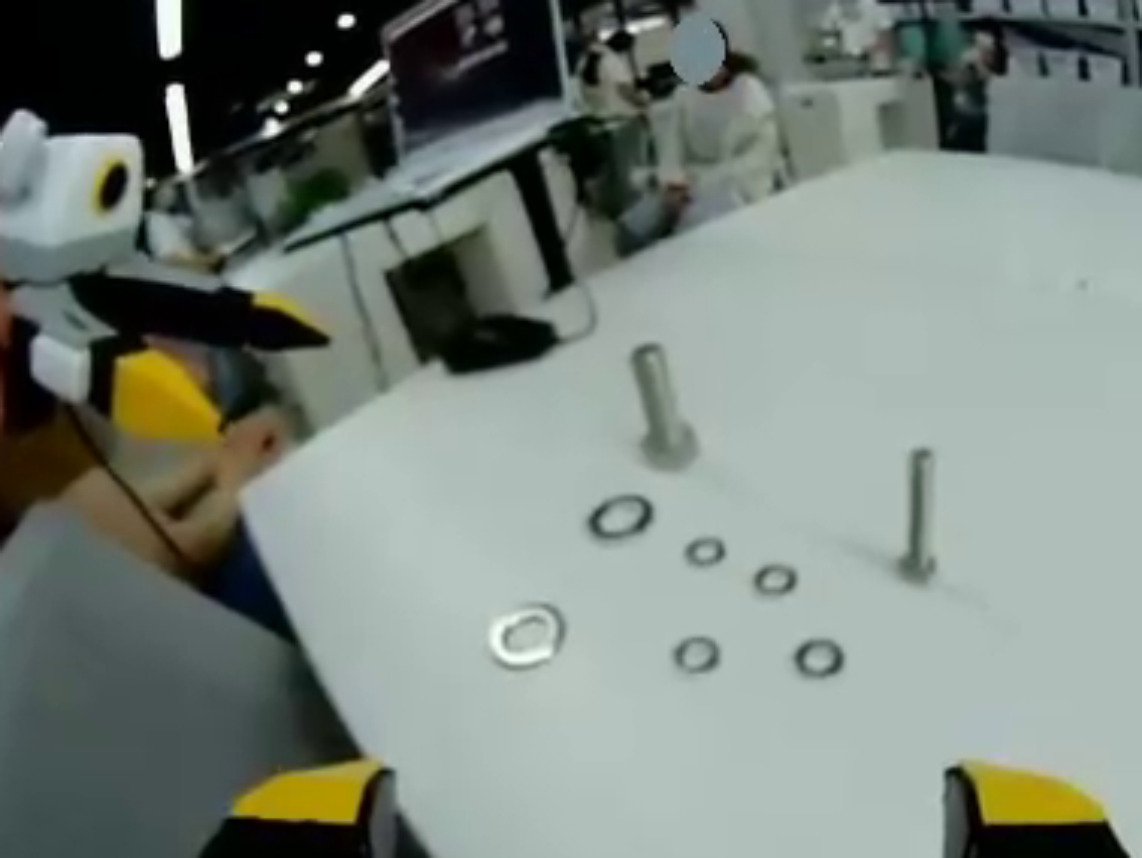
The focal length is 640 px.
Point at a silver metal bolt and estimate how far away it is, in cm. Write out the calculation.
Location: (669, 442)
Endpoints: (658, 347), (672, 470)
Size in pixels = √((672 − 658)² + (470 − 347)²) = 124 px
Actual size ≈ 7.0 cm
Depth = focal length × actual size ÷ size in pixels = 640 × 7.0 ÷ 124 = 36.1 cm
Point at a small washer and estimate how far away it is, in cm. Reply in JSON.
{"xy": [817, 660], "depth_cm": 23.3}
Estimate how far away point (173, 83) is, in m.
2.945
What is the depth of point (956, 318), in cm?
42.6
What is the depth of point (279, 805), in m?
0.079
